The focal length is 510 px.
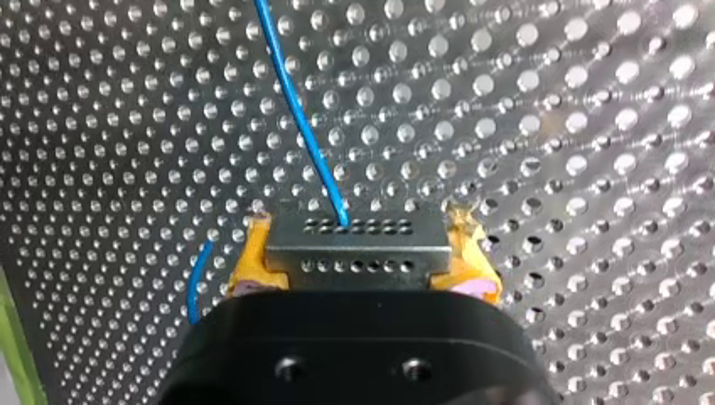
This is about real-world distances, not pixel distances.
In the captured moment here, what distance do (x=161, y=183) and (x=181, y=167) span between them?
2.2 cm

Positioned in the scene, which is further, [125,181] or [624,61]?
[125,181]

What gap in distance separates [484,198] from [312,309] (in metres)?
0.187

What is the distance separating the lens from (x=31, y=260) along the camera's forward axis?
421 millimetres

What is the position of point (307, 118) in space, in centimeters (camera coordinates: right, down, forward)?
(-2.9, -5.4, 28.0)

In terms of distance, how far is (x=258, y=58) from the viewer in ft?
0.925

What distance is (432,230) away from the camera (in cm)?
12.0

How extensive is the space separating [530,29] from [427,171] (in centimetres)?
8.1

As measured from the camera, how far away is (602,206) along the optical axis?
236mm

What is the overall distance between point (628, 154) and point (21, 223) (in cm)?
43.4

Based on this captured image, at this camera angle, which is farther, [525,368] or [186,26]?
[186,26]

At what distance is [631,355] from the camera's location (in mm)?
255

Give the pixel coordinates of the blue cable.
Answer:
(295, 113)

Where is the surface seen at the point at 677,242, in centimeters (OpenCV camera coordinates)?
(14.3, 1.2, 23.0)

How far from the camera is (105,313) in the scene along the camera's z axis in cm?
40.6

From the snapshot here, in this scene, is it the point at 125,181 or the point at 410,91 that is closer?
the point at 410,91

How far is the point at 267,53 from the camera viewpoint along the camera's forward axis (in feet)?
0.916

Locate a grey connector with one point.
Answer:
(358,255)

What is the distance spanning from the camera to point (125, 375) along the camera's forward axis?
1.390ft
